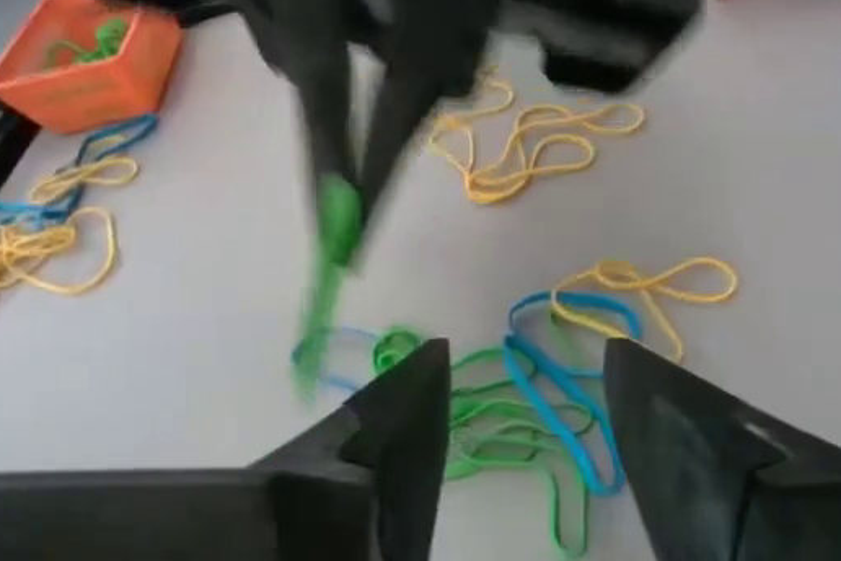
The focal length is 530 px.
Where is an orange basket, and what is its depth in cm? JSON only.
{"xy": [75, 97], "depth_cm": 41.2}
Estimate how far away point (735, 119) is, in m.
0.331
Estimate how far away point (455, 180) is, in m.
0.338
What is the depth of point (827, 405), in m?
0.225
